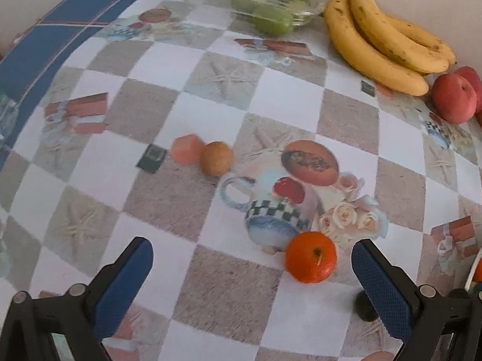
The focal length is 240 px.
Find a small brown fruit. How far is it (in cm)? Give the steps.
Position in the image: (217, 157)
Edge pixels: (211, 176), (221, 141)
Size in pixels = √((221 − 211)² + (176 − 141)²) = 36 px
Physical size ≈ 2.7 cm
Depth = focal length × physical size / size in pixels = 240 × 2.7 / 36 = 18.0 cm
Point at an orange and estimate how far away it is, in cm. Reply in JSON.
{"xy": [309, 254], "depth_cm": 14.6}
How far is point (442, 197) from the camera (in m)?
0.203
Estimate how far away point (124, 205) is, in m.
0.172
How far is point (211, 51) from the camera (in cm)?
24.4
